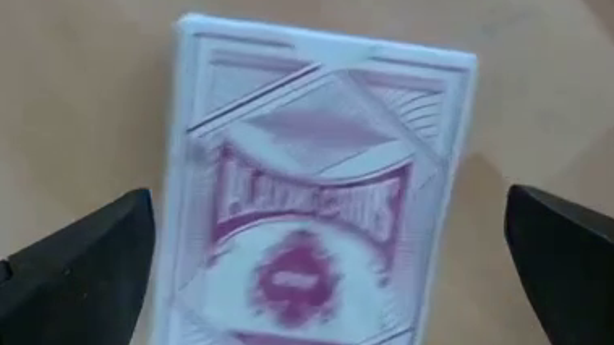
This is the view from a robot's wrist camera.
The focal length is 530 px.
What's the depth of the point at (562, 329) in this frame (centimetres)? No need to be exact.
The depth of the point at (562, 329) is 9 centimetres.
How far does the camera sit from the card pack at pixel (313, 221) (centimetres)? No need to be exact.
The camera sees the card pack at pixel (313, 221) at a depth of 12 centimetres.
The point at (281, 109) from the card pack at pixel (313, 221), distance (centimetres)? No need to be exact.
The Euclidean distance from the point at (281, 109) to the card pack at pixel (313, 221) measures 3 centimetres.
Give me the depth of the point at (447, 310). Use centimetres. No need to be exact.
The distance from the camera to the point at (447, 310) is 15 centimetres.
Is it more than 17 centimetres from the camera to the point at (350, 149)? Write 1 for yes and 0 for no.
0
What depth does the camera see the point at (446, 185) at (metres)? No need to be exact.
The point at (446, 185) lies at roughly 0.12 metres from the camera.
